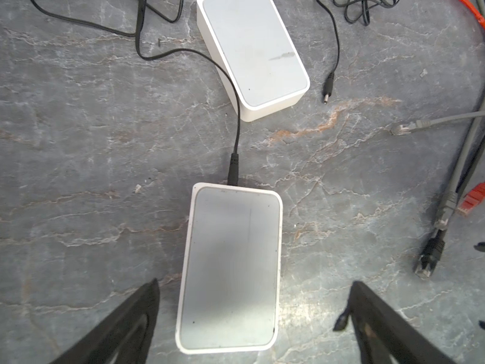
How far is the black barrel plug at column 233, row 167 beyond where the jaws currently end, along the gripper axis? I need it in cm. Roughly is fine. 9 cm
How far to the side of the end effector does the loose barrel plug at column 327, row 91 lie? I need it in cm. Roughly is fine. right 8 cm
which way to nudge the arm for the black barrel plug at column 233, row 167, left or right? left
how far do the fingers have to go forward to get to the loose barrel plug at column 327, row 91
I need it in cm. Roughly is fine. 16 cm
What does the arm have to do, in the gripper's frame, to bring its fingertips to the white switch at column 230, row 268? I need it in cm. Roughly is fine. left 1 cm, down 3 cm, forward 4 cm
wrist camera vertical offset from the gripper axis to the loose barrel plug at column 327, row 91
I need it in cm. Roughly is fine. up 7 cm
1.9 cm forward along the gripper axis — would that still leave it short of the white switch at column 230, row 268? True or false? true
